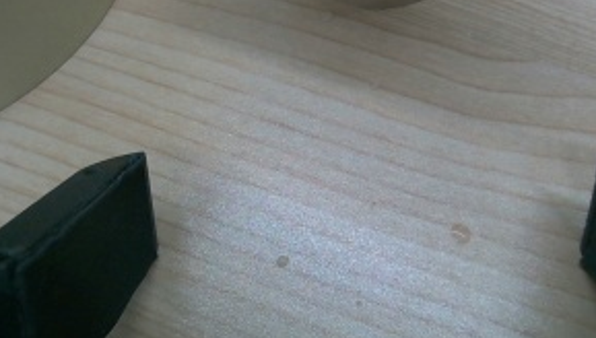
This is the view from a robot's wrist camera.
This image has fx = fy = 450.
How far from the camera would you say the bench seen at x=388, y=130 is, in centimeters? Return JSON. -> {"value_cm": 10.7}
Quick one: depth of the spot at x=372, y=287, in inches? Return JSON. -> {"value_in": 3.7}
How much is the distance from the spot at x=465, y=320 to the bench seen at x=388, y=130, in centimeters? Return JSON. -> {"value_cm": 4.5}
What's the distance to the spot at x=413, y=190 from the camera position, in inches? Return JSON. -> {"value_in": 4.0}
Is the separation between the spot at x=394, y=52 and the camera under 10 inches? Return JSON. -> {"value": true}
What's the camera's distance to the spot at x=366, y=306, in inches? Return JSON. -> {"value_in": 3.7}
